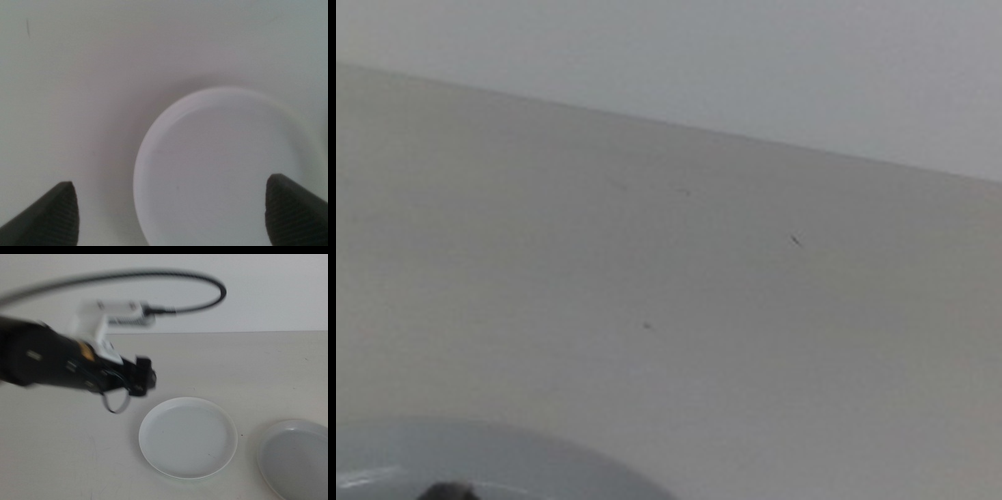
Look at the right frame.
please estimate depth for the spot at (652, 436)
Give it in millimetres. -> 389 mm.
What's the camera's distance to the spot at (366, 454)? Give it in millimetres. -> 341 mm.
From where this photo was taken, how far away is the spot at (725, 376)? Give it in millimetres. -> 429 mm.
